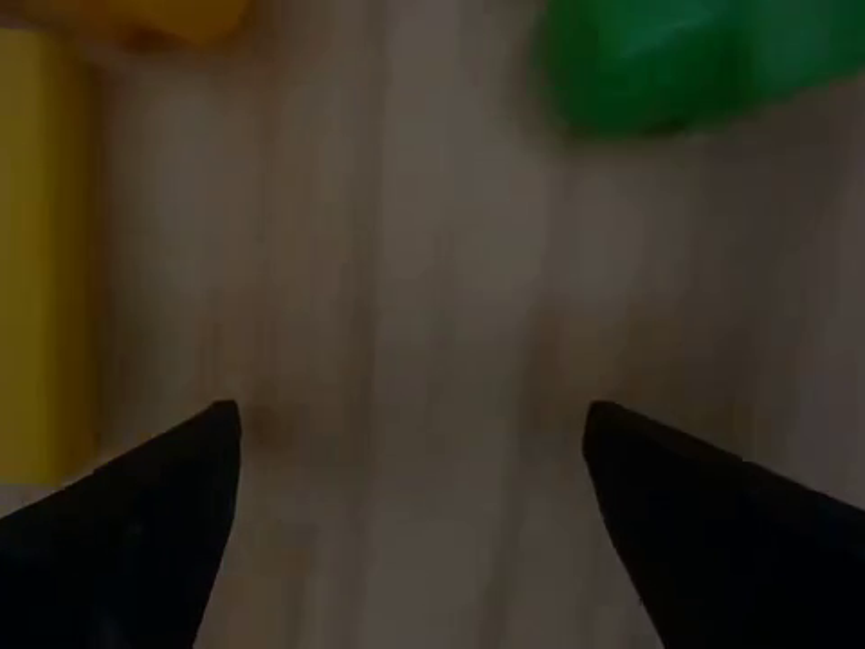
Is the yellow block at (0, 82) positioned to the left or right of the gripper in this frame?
For the yellow block at (0, 82), it's left.
